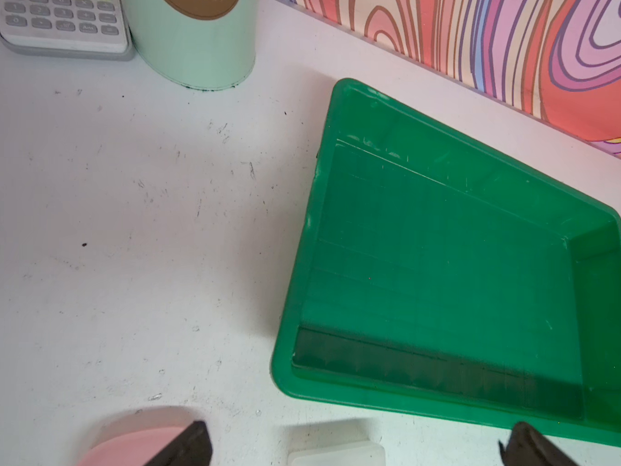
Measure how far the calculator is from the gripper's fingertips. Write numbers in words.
Three hundred fifty-two millimetres.
